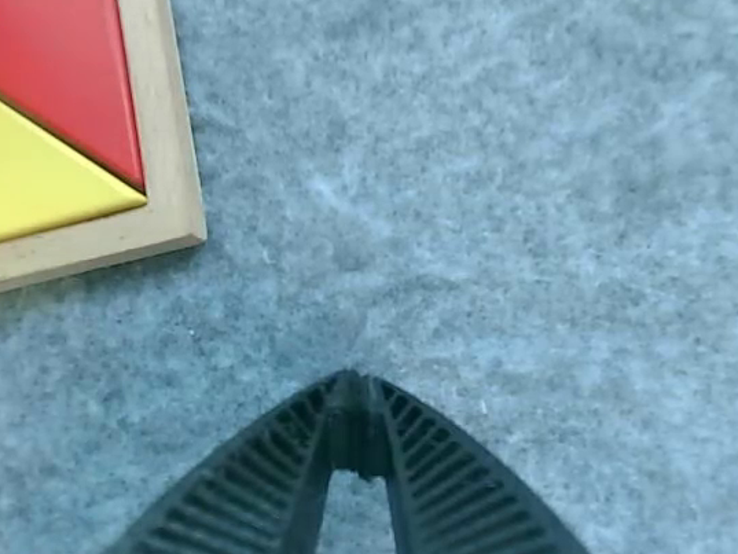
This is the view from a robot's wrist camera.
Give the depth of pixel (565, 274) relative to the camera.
Roughly 131 millimeters
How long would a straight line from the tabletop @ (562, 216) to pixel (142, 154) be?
Roughly 95 millimeters
